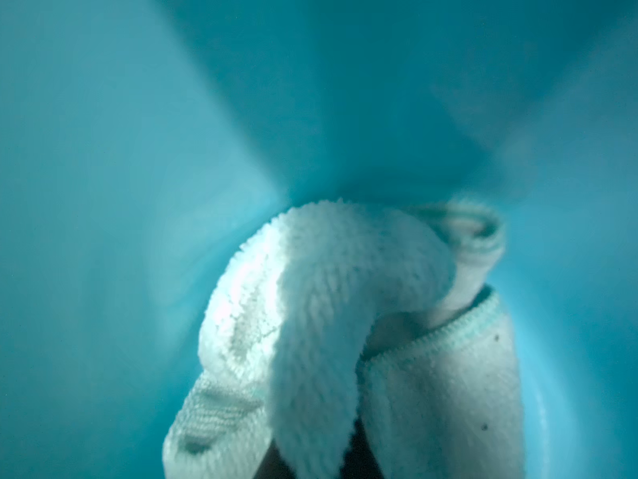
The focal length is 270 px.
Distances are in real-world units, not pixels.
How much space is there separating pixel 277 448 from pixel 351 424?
1.8 centimetres

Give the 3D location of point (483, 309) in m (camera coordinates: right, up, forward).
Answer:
(0.052, -0.020, 0.086)

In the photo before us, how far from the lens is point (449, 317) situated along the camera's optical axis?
8.7 cm

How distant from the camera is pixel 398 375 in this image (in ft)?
0.29

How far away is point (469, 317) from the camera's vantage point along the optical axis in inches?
3.37

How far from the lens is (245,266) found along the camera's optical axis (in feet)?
0.25

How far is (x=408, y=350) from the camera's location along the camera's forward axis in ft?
0.29

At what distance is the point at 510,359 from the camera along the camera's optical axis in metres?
0.09

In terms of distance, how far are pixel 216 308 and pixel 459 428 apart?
0.08 meters

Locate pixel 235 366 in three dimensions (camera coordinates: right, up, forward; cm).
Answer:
(-2.6, -3.6, 8.2)

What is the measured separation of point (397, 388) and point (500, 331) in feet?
0.12

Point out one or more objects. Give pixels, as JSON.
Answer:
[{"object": "pale mint cloth", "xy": [331, 310]}]

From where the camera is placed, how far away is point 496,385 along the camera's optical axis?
0.09 m

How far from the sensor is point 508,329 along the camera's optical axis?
8.7 centimetres

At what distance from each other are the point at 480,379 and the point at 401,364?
0.081 ft
